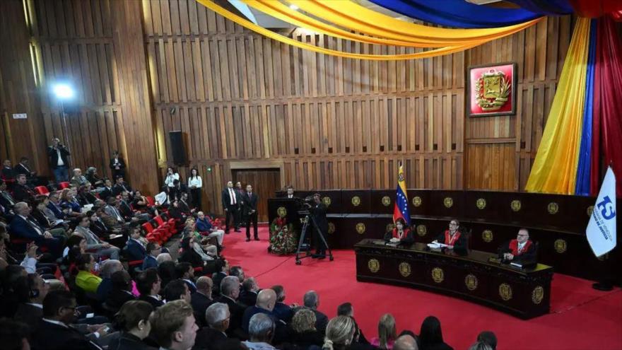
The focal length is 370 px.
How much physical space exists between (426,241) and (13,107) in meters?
11.1

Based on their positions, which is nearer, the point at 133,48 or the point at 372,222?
the point at 372,222

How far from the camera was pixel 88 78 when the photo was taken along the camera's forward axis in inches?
429

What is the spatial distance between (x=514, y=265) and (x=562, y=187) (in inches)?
119

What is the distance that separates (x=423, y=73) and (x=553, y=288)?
20.4ft

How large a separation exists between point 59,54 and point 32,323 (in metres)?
10.9

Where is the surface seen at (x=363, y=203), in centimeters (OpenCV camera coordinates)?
(119, 66, 841)

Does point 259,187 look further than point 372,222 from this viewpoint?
Yes

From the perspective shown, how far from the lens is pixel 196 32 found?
1086 cm

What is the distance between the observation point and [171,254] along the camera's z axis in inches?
275

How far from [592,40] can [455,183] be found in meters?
4.44

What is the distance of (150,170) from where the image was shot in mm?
11086

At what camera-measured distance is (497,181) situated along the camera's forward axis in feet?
30.7

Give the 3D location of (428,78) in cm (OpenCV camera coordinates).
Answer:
(315, -257, 995)

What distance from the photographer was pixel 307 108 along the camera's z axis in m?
10.9

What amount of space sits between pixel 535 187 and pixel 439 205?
5.97 feet

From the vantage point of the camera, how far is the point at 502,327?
466cm

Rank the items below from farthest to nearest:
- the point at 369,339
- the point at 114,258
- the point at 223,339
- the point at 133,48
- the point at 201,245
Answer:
the point at 133,48 > the point at 201,245 > the point at 114,258 > the point at 369,339 > the point at 223,339

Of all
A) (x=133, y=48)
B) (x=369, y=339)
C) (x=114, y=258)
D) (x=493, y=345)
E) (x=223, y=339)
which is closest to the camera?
(x=223, y=339)

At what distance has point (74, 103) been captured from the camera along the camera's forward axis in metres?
10.9

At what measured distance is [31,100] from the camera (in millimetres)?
10336

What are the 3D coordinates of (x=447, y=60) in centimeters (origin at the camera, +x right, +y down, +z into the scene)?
(356, -298, 969)

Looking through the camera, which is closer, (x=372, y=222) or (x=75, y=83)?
(x=372, y=222)
